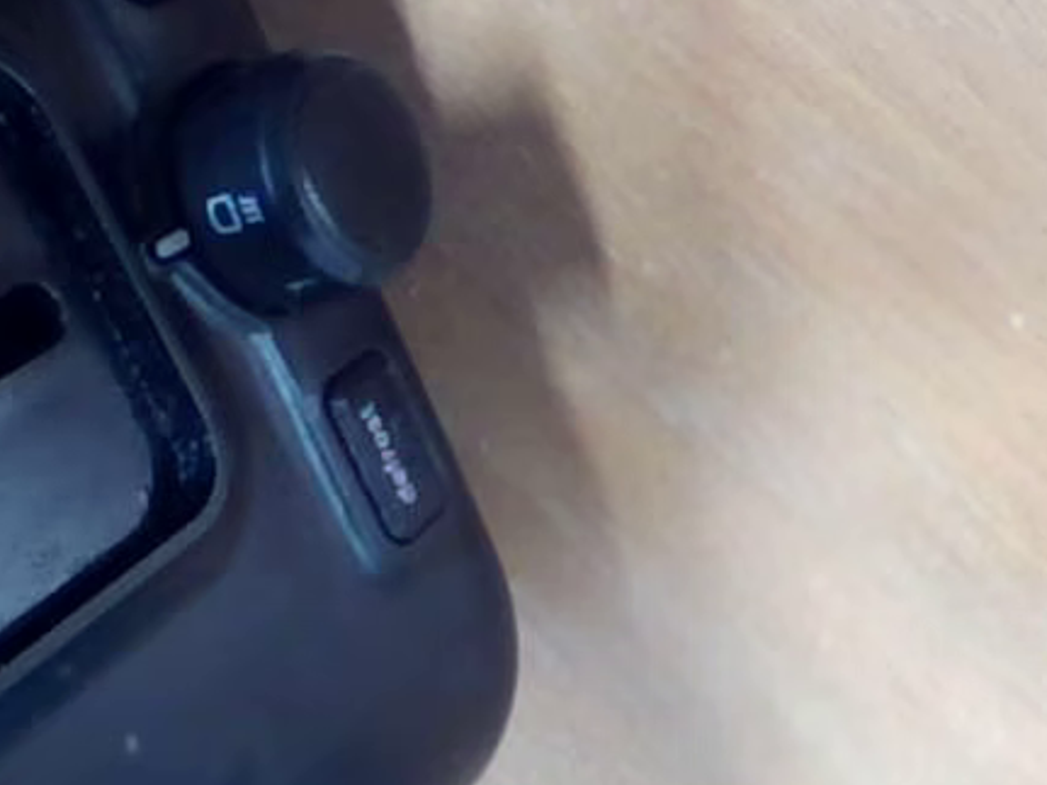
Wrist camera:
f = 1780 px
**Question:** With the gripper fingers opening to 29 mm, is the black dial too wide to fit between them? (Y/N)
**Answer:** Y

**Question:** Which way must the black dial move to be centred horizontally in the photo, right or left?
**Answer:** Right

